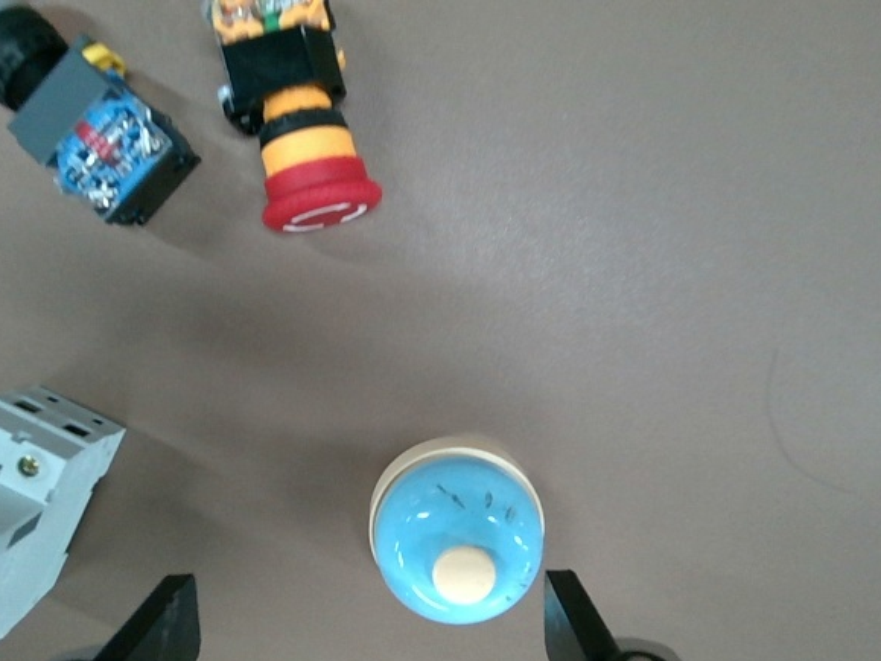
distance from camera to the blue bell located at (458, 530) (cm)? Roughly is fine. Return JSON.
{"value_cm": 19}
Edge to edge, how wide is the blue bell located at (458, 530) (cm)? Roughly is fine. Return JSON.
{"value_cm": 6}
